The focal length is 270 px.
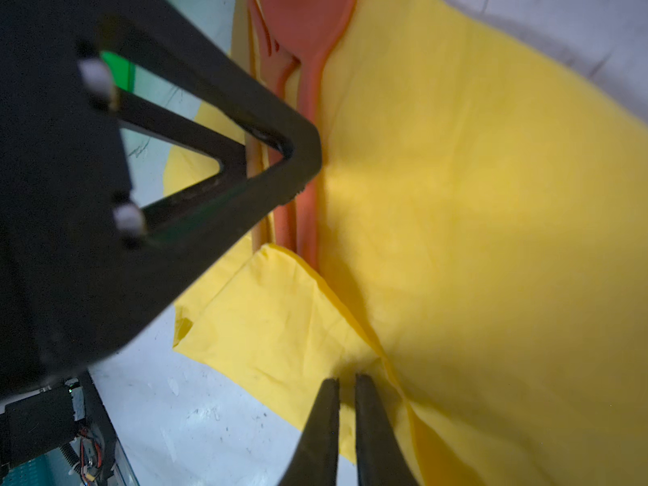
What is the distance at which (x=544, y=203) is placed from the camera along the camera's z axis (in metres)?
0.058

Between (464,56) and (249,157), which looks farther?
(249,157)

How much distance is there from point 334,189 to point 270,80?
5.5cm

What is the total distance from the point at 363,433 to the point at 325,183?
0.238ft

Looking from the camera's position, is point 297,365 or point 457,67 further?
point 297,365

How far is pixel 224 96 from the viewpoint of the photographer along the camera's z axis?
6.6cm

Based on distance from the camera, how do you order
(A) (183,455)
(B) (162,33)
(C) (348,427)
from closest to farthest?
(B) (162,33), (C) (348,427), (A) (183,455)

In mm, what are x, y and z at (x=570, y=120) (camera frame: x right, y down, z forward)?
(55, -25, 55)

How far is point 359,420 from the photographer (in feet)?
0.242

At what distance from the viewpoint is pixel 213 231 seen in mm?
66

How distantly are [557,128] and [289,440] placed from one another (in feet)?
0.477

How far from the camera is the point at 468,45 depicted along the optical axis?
67 mm

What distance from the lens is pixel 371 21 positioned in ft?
0.276

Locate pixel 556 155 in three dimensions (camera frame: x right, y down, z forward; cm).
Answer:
(5.3, -1.9, 5.7)

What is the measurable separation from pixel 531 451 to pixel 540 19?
0.098 meters

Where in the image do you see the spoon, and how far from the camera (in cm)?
[310, 41], 9.7 cm

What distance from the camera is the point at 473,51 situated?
6.6 centimetres

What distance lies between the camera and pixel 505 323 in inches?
2.57
